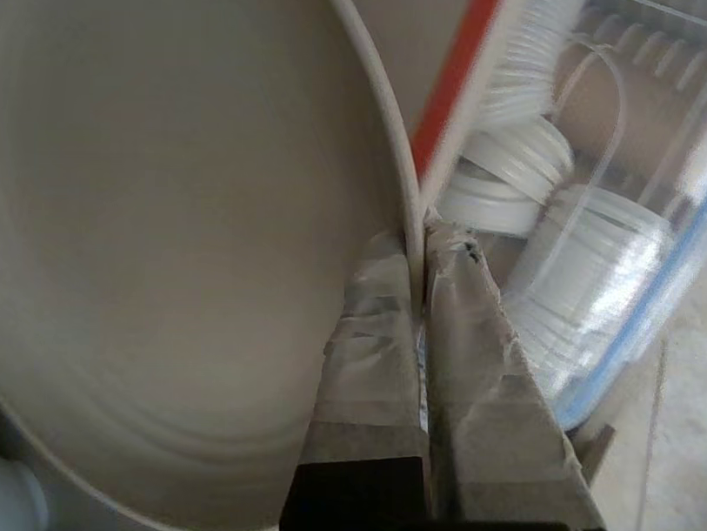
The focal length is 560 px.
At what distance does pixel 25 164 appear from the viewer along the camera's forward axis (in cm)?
19.0

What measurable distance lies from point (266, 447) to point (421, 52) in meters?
0.131

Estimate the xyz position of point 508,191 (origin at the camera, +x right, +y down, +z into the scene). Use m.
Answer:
(0.103, -0.049, 0.372)

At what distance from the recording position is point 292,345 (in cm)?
17.7

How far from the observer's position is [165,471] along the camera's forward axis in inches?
7.16

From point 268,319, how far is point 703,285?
557mm

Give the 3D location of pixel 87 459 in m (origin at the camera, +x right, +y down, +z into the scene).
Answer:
(-0.088, 0.064, 0.186)

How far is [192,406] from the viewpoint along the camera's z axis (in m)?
0.189

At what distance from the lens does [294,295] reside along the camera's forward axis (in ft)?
0.564

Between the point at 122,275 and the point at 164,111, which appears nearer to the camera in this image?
the point at 164,111

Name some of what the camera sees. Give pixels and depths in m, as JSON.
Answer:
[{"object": "blue-edged lid", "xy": [681, 173], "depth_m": 0.301}]

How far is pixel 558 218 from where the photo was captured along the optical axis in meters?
0.365

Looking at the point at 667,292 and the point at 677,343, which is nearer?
the point at 667,292

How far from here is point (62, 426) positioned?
19.1 centimetres

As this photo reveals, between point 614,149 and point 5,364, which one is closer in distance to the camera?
point 5,364

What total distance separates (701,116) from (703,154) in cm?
2.0

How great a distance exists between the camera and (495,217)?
1.243 ft

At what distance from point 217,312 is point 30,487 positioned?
27.0cm
